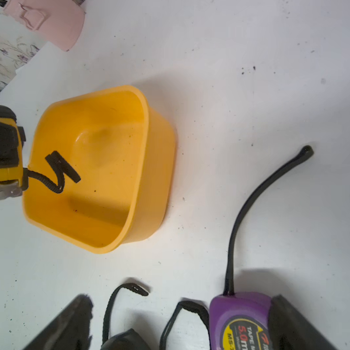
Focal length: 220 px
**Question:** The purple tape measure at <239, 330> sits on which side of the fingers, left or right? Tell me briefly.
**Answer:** Right, as far as I can tell.

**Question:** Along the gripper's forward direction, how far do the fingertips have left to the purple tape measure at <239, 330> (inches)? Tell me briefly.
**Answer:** 1.5 inches.

